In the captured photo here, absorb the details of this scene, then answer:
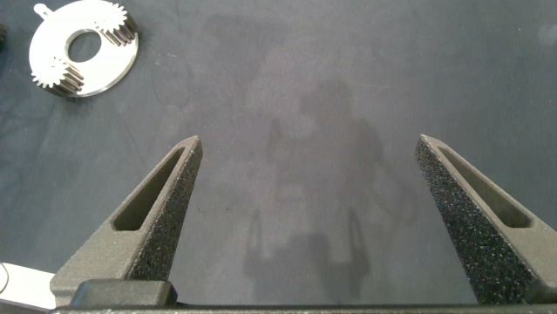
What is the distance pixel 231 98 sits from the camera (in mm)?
346

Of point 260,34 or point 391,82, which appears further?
point 260,34

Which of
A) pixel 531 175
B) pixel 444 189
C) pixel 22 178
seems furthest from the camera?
pixel 22 178

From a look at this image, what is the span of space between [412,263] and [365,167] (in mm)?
111

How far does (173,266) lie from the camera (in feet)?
1.010

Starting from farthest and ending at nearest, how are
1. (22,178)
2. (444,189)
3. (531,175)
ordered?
(22,178)
(531,175)
(444,189)

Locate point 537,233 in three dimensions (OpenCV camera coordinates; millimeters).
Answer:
(68, 20, 73)

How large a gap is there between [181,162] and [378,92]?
0.290 m

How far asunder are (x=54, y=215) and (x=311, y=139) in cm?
31.1

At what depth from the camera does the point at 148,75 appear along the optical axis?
1.186 ft

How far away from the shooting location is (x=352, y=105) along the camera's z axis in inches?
13.18

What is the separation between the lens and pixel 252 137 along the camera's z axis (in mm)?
334

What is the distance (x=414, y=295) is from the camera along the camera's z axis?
0.286 metres

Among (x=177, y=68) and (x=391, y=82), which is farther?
(x=177, y=68)

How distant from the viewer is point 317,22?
14.28 inches

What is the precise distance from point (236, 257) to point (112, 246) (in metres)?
0.248

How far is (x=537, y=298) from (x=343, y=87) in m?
0.300

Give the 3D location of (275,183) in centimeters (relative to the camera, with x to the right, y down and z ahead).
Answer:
(-0.3, 3.0, 32.0)

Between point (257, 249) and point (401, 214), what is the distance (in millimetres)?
161

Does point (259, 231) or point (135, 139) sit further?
point (135, 139)

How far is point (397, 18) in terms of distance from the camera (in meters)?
0.357

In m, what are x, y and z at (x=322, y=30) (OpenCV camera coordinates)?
(0.057, -0.162, 0.360)

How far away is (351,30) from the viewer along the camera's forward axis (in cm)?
35.7
